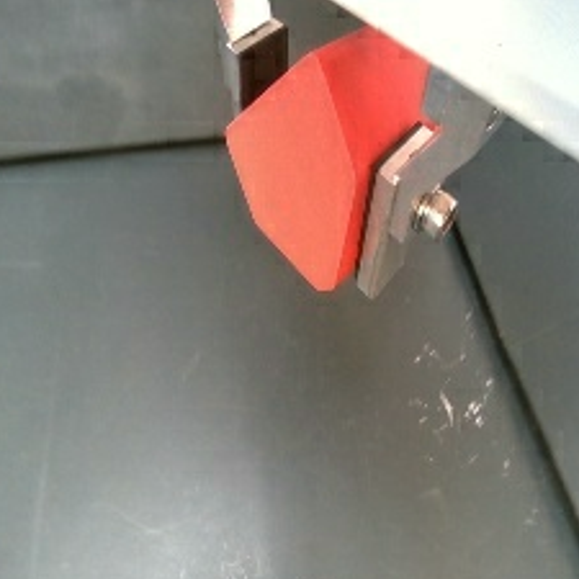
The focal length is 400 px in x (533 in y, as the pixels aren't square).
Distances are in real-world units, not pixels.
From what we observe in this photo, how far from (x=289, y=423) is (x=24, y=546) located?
0.128 metres

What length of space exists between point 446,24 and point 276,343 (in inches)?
6.88

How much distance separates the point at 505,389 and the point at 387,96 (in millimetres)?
163

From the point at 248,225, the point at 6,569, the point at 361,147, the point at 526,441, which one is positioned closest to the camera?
the point at 361,147

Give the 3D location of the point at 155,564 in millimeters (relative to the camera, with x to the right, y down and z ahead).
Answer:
(-60, 92, 179)

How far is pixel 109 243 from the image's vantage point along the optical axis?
0.843 ft

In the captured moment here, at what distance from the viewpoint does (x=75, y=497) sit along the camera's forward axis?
189mm

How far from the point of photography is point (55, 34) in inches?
10.50

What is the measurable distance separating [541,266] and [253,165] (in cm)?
17.7

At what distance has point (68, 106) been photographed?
276 millimetres

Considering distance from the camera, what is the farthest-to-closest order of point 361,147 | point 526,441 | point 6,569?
point 526,441 > point 6,569 > point 361,147

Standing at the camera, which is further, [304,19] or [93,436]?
[304,19]

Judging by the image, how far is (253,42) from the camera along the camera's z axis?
141mm

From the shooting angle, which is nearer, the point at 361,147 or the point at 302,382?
the point at 361,147

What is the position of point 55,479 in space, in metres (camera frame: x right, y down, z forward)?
(-0.113, 0.069, 0.192)

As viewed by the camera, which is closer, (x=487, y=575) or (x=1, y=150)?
(x=487, y=575)

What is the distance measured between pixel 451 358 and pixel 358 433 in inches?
2.62

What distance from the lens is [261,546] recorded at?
0.604 feet

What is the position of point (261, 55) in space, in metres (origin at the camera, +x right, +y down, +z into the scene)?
(-0.010, -0.063, 0.144)

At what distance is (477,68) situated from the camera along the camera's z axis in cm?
6.9

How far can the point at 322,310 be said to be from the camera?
0.242 metres

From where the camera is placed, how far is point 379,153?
0.116m

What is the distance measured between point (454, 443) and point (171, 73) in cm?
25.4
